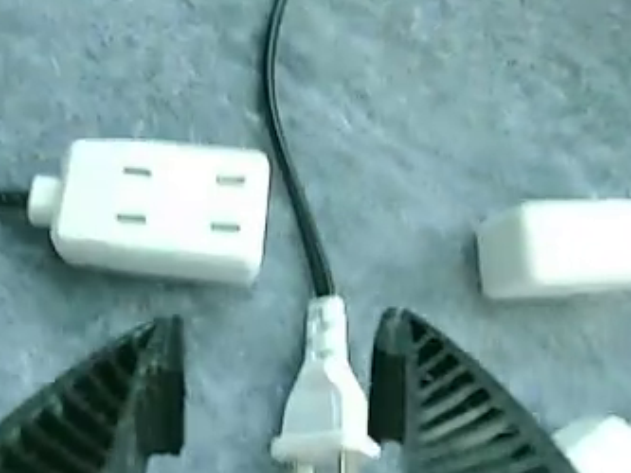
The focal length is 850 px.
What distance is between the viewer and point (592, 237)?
0.211 metres

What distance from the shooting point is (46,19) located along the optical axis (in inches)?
8.87

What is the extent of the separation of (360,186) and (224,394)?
0.220 feet

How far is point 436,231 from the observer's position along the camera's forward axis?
0.772 ft

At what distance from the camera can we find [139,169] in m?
0.198

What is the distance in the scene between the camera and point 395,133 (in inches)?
9.49

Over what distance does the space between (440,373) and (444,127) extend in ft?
0.471

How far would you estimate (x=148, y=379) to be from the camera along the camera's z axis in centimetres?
10.9

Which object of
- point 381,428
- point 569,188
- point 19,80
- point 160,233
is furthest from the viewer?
point 569,188

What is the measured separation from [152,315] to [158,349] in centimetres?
10.1

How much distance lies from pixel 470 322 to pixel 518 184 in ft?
0.144

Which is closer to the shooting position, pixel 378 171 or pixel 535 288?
pixel 535 288

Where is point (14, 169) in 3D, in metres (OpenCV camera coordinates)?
(-0.076, -0.017, 0.211)

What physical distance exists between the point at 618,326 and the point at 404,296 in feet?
0.199

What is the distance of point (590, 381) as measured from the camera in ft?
0.767

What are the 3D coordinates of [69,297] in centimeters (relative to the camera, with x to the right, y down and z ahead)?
(-6.0, 1.5, 20.6)

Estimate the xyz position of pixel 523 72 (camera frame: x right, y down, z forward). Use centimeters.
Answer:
(6.2, -4.9, 25.8)

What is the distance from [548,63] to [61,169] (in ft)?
0.492

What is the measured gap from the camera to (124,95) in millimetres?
224

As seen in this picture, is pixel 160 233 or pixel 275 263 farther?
pixel 275 263

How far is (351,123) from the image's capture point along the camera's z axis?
23.9cm

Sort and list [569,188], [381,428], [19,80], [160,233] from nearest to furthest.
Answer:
[381,428] < [160,233] < [19,80] < [569,188]

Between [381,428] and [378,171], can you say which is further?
[378,171]
